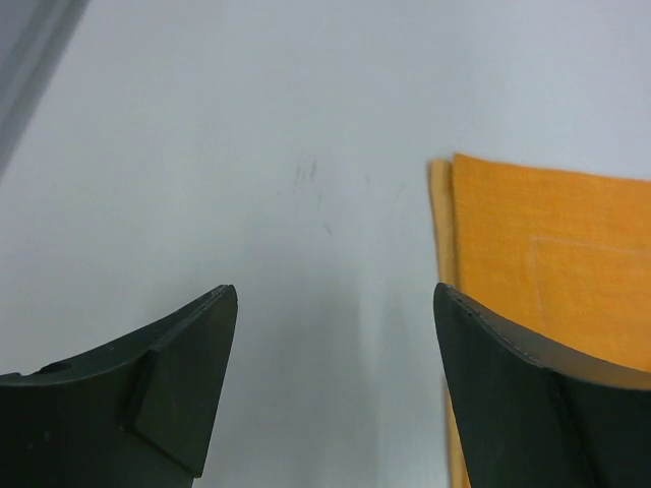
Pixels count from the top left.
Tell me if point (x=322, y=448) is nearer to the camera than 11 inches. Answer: yes
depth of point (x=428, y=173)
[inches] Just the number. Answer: 9.3
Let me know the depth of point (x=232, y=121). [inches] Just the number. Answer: 9.5
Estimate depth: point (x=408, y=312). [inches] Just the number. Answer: 7.9
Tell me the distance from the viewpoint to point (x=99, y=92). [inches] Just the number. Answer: 9.6
